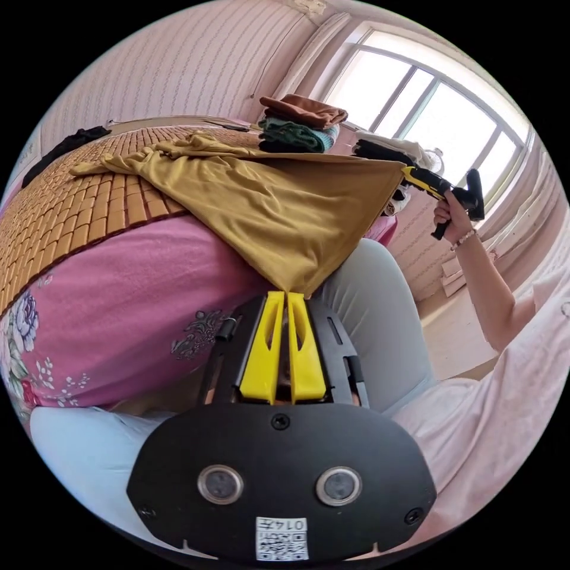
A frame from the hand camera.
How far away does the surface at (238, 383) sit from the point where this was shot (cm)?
Roughly 6.2 centimetres.
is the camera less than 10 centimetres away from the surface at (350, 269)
Nope.
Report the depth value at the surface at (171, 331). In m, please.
Roughly 0.155 metres.
